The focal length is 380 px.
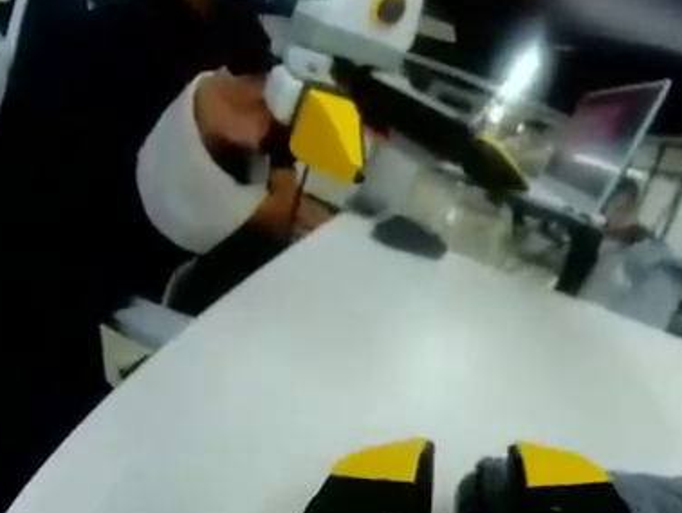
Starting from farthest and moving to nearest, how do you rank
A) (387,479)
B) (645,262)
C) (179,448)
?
(645,262)
(179,448)
(387,479)

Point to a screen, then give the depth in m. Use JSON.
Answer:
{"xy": [616, 125], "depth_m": 0.476}

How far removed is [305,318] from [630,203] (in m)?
3.01

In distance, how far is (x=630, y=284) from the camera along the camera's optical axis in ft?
5.95

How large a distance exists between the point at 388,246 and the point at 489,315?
0.534 ft

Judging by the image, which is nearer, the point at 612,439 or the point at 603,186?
the point at 612,439

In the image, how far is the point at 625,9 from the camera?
1.399ft

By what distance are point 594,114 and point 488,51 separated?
14.189 feet

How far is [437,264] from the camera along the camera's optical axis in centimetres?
47.1

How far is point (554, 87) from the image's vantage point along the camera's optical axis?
13.209 ft

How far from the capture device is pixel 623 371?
311mm

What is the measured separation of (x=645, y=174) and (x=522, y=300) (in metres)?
5.81

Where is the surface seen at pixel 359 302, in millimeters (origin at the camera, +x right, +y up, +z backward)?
(16, -39, -323)

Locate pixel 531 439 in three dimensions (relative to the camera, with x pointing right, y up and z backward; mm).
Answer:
(113, -117, -199)

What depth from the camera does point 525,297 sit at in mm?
450

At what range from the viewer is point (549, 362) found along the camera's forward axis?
0.986ft

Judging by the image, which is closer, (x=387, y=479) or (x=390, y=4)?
(x=387, y=479)

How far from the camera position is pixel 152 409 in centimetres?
16.1
